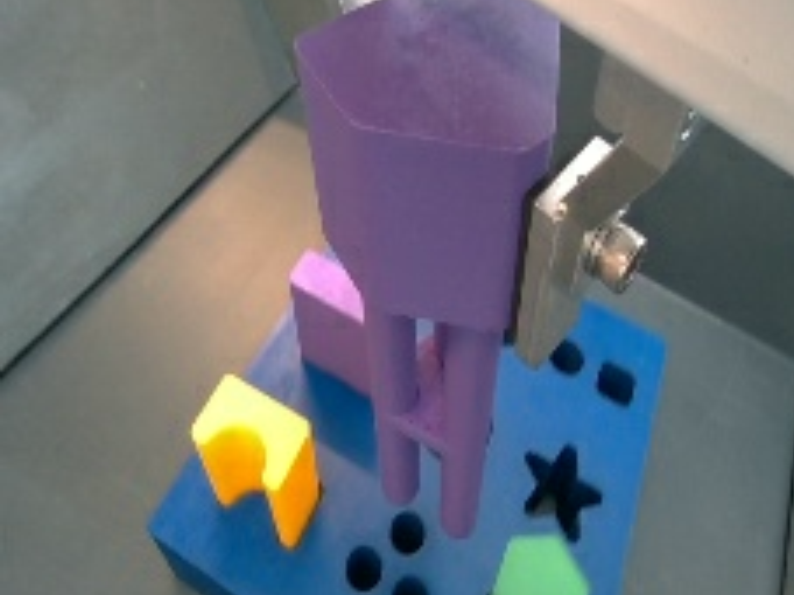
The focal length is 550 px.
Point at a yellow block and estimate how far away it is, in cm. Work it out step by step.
Position in the image: (246, 442)
Endpoints: (197, 418), (317, 496)
Size in the image = √((317 − 197)² + (496 − 418)²) = 143 px
Real size ≈ 6.5 cm
Depth = focal length × real size / size in the image = 550 × 6.5 / 143 = 25.0 cm
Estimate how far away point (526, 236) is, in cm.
12.4
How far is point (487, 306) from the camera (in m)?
0.137
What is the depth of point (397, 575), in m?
0.275
